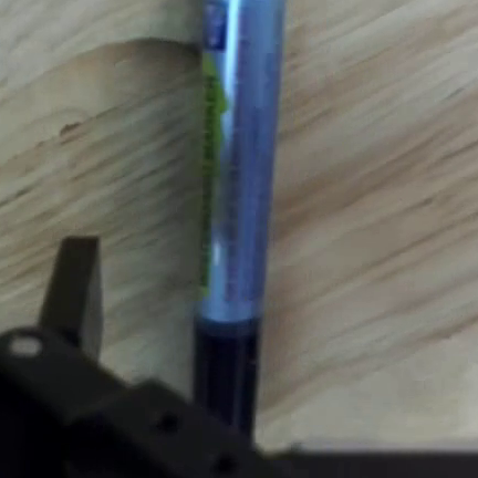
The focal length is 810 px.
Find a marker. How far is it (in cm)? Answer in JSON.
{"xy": [242, 28], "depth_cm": 18.0}
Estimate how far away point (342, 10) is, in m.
0.197
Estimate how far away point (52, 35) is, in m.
0.189
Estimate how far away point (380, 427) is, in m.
0.236
